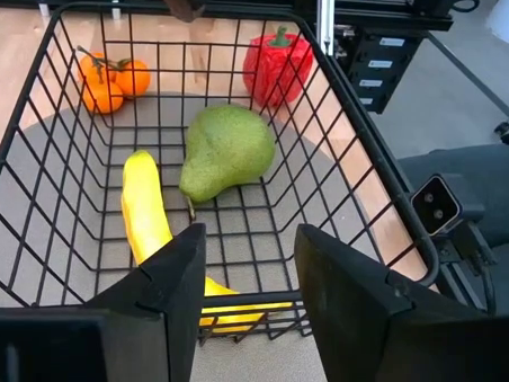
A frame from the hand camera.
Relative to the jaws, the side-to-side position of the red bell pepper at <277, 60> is 6 cm to the right.
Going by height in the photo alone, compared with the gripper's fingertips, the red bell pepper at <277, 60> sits higher.
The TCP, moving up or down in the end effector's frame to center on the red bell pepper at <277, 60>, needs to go 5 cm up.
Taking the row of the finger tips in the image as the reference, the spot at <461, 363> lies below it.
